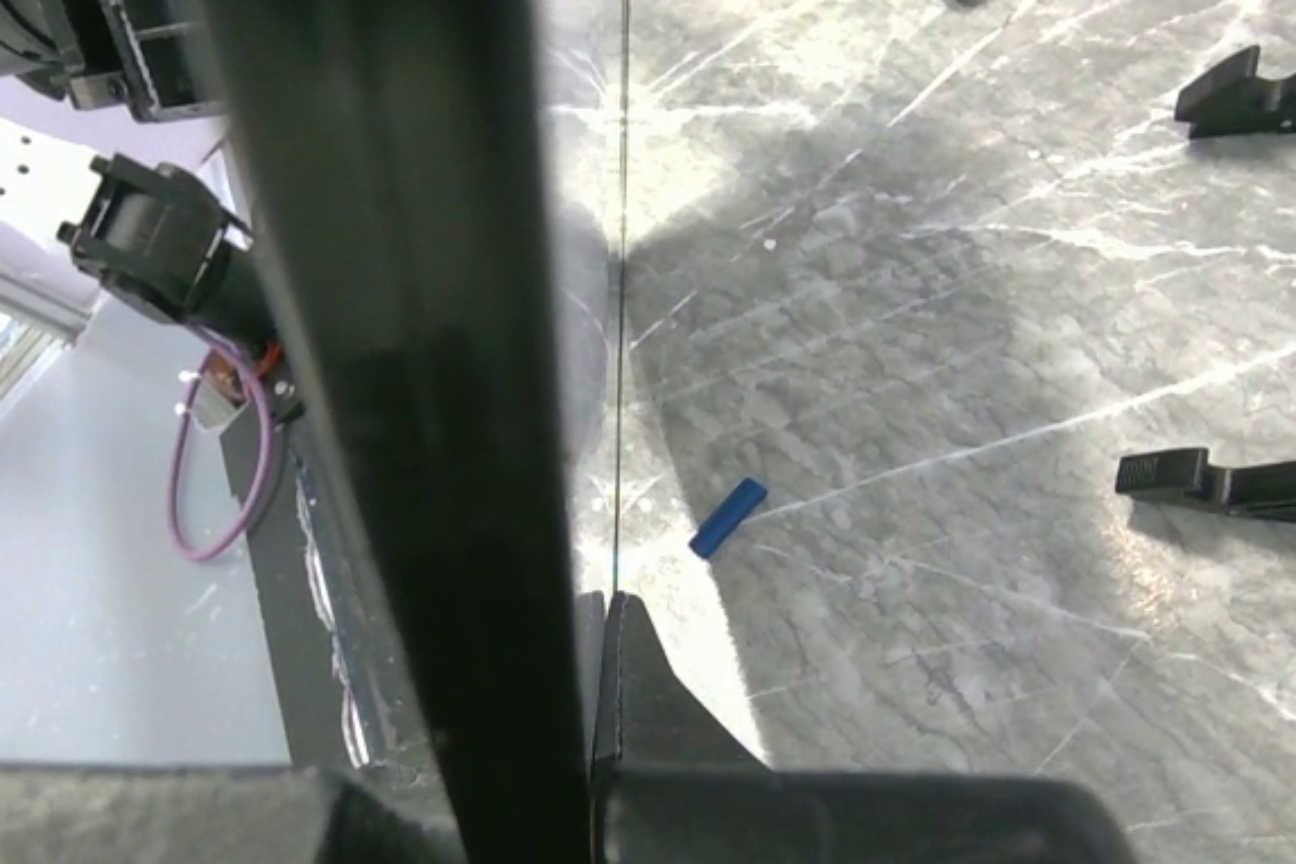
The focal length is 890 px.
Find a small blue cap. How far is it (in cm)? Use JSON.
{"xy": [724, 519], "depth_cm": 39.3}
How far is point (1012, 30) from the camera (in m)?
0.400
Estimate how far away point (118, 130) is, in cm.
74.8
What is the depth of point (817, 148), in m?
0.438
